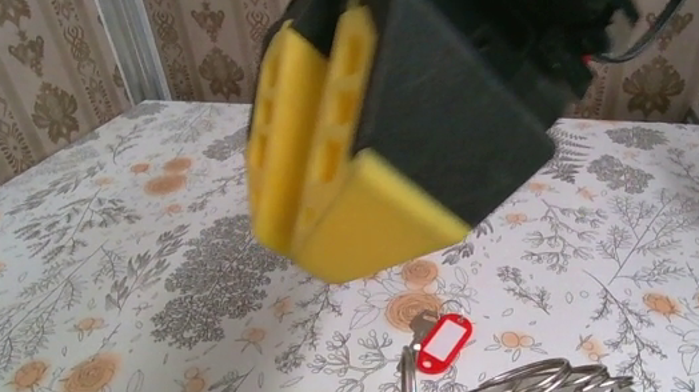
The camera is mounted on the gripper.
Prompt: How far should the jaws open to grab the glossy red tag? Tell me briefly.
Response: Probably around 0.022 m.

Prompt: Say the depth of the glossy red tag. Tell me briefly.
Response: The depth is 0.327 m.

